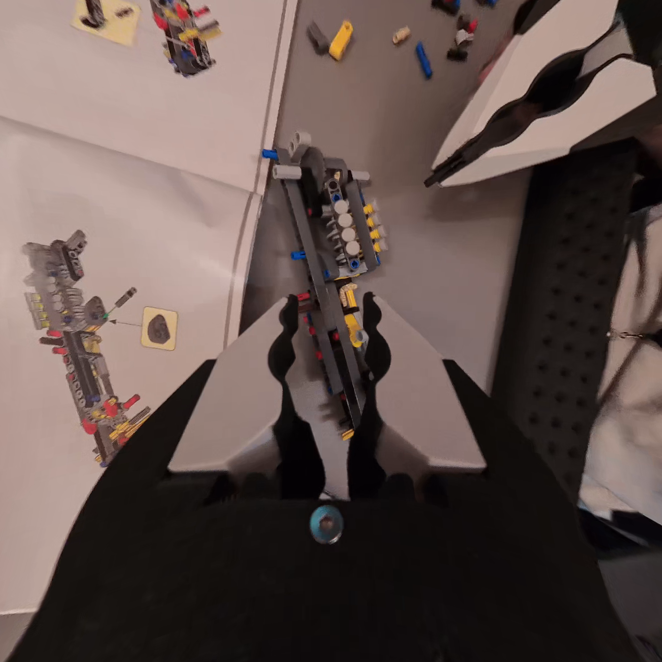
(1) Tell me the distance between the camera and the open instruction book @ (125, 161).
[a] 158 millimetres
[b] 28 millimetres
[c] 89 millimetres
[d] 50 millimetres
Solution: a
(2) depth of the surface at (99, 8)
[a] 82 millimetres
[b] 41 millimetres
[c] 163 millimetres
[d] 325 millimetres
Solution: c
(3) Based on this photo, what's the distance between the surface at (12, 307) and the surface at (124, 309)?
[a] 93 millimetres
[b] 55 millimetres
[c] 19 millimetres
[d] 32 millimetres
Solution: b
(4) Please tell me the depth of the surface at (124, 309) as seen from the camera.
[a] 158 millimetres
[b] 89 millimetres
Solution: a
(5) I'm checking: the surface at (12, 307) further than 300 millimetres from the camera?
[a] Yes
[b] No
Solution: b
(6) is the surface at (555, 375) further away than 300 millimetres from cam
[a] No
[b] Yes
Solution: a
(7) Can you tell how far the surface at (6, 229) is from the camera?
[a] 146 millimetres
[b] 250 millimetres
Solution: a
